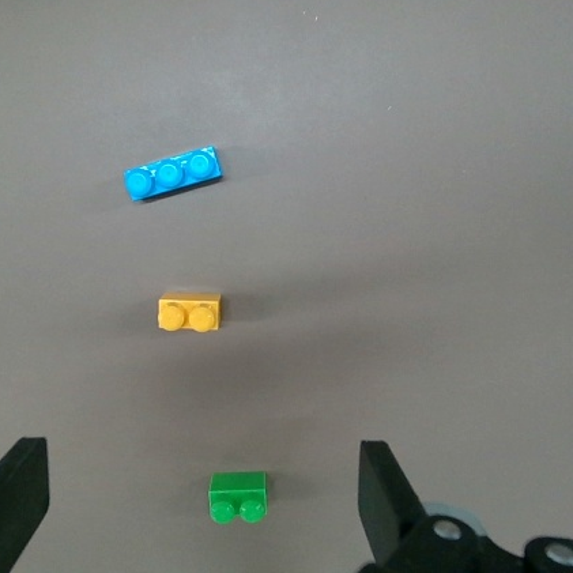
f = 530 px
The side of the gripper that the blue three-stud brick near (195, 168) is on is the left.
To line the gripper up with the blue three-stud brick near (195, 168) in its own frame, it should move 3.4 centimetres to the left and 11.4 centimetres up.
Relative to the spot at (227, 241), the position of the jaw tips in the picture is lower.
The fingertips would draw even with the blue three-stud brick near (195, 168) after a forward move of 36.9 centimetres.
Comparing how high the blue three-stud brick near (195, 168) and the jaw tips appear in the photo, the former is higher.
